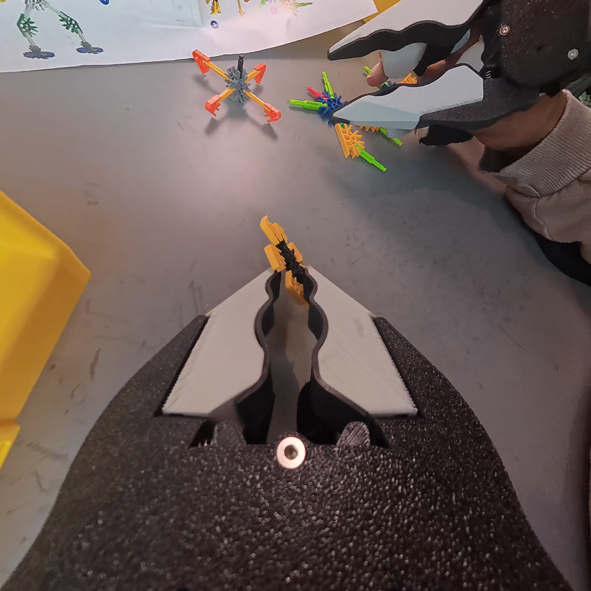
Camera distance of the point at x=36, y=124? Answer in a sentence.
Answer: The photo places the point at x=36, y=124 at a depth of 15.1cm.
Camera distance of the point at x=438, y=372? Answer in a sentence.
Answer: The photo places the point at x=438, y=372 at a depth of 7.5cm.
Camera distance of the point at x=260, y=571? Answer in a sentence.
Answer: The photo places the point at x=260, y=571 at a depth of 3.8cm.
Camera distance of the point at x=355, y=114? Answer in a sentence.
Answer: The photo places the point at x=355, y=114 at a depth of 19.0cm.
Camera distance of the point at x=205, y=309? Answer in a sentence.
Answer: The photo places the point at x=205, y=309 at a depth of 14.9cm.
Camera distance of the point at x=214, y=427? Answer in a sentence.
Answer: The photo places the point at x=214, y=427 at a depth of 6.2cm.
Estimate the distance from the camera to the point at x=418, y=215. Answer in a sentence.
Answer: The range from the camera to the point at x=418, y=215 is 23.9cm.
